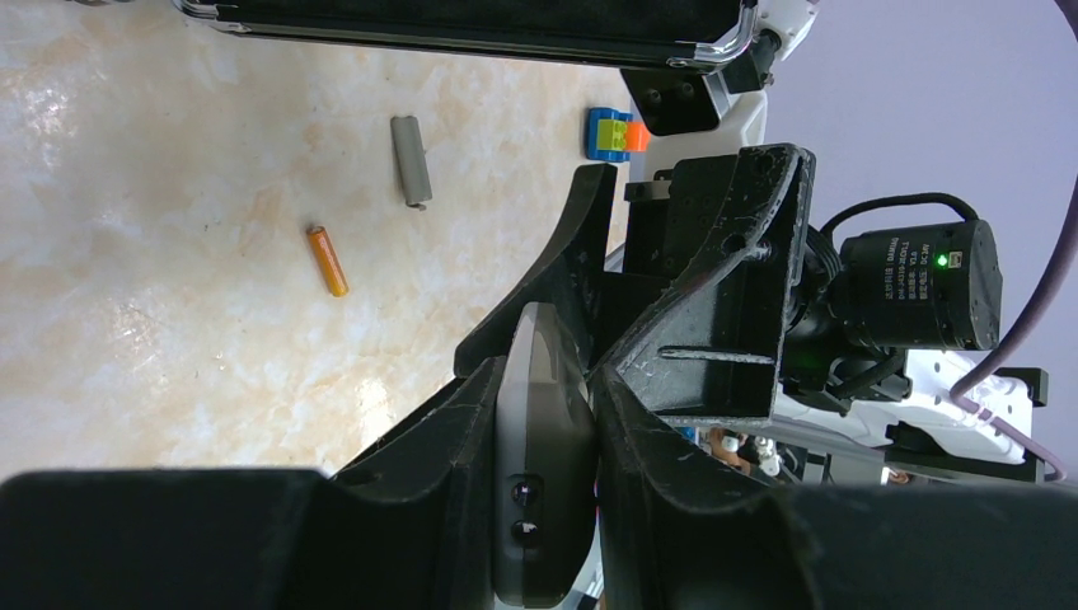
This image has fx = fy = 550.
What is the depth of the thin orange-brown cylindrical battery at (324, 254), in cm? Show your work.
Physical size: about 4.3 cm
Edges: (314, 228), (341, 295)
Apparent size = sqrt((341 - 314)^2 + (295 - 228)^2) = 72 px
Depth = focal length * physical size / apparent size = 550 * 4.3 / 72 = 32.8 cm
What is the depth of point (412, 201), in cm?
37.1
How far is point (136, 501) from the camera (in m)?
0.033
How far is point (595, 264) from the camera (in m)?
0.257
